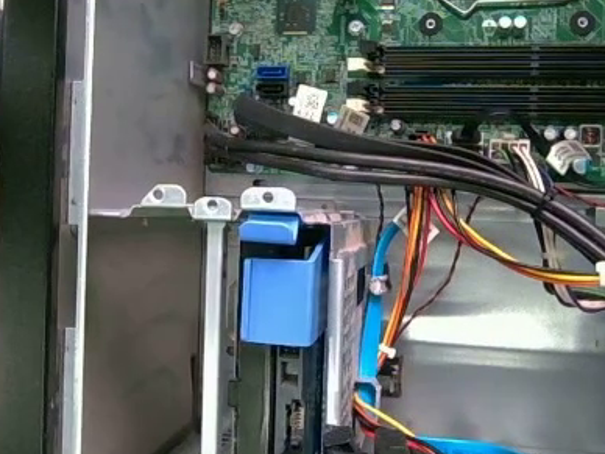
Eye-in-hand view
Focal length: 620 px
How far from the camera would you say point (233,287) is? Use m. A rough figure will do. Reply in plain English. The camera sees point (233,287) at a depth of 0.20 metres.
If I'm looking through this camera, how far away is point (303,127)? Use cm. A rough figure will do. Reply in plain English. In camera coordinates, point (303,127) has a depth of 26 centimetres.
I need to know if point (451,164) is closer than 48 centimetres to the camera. yes
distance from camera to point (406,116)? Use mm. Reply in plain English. From the lens, point (406,116) is about 315 millimetres away.
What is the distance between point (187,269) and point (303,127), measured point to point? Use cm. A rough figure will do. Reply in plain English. The direct distance between point (187,269) and point (303,127) works out to 12 centimetres.
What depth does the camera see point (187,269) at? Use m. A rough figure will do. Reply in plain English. The depth of point (187,269) is 0.34 metres.
